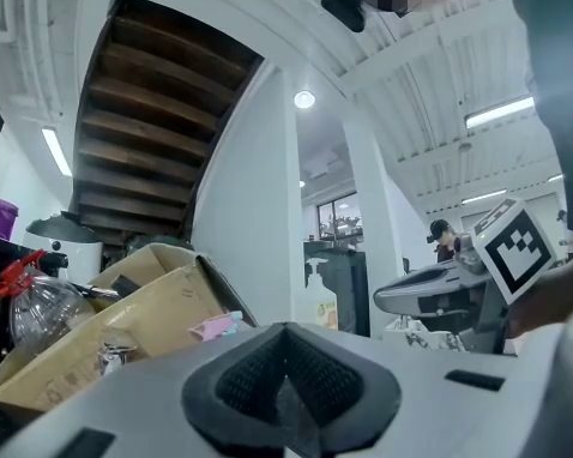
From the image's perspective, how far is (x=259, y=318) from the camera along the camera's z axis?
0.868 meters

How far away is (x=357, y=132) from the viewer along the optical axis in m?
1.577

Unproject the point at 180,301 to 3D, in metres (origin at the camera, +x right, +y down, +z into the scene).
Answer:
(-0.170, 0.118, 0.253)

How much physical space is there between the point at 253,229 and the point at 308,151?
4235mm

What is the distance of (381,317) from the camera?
3.872ft

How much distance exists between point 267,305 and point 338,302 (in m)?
0.476

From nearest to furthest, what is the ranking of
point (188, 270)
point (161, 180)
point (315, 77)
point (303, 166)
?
point (188, 270) → point (315, 77) → point (161, 180) → point (303, 166)

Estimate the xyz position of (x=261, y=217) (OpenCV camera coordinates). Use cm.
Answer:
(-13.8, -6.4, 100.1)

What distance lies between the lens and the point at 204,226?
177.0 cm

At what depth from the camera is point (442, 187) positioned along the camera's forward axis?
3.385 metres

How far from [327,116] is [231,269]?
12.410 feet

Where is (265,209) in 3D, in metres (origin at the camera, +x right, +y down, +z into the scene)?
(-0.116, -0.110, 0.987)

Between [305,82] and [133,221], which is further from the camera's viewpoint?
[133,221]

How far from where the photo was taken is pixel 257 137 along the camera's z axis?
48.27 inches

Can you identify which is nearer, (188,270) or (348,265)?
(188,270)

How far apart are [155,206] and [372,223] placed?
2230 millimetres

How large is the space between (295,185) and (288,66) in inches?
42.22

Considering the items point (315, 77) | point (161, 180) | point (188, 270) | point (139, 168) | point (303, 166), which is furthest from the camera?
point (303, 166)

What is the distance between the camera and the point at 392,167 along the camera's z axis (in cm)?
254.4

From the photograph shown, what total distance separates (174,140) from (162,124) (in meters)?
0.195

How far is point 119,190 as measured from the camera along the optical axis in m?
1.424

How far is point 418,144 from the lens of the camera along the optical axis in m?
2.253

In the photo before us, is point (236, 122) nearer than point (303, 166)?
Yes
